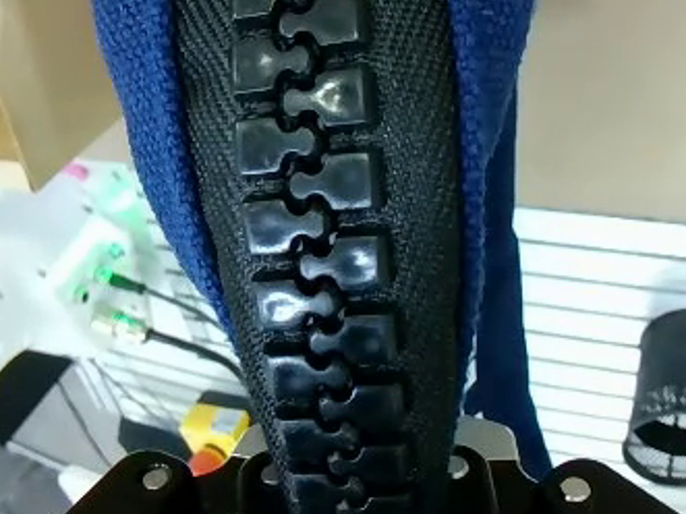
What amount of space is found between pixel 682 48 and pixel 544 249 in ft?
0.908

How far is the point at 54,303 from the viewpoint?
0.629 m

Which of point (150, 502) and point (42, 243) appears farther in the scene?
point (42, 243)

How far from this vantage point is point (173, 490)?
0.112m

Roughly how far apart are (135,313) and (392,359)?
644 mm

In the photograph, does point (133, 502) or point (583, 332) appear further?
point (583, 332)

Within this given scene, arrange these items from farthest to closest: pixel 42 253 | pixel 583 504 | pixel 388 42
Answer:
pixel 42 253 > pixel 583 504 > pixel 388 42

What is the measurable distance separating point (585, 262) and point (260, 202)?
1.560ft

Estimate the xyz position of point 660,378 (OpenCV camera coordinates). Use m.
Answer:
(0.211, 0.084, 0.473)

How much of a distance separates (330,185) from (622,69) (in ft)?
0.768

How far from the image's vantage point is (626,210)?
310mm

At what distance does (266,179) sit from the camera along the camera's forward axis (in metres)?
0.072

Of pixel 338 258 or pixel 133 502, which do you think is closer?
pixel 338 258

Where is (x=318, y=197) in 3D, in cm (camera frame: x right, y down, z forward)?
(-0.2, -0.6, 7.2)

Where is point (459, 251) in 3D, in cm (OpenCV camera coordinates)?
(1.2, 0.0, 7.7)

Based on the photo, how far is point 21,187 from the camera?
0.326m

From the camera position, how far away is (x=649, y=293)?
50.6cm

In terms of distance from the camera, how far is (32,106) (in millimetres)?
305

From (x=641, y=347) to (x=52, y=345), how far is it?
500 millimetres

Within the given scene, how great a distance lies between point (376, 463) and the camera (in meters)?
0.084

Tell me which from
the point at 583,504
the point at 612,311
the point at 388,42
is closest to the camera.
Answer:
the point at 388,42

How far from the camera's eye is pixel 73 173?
25.32 inches

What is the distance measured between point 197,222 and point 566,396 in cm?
57.6
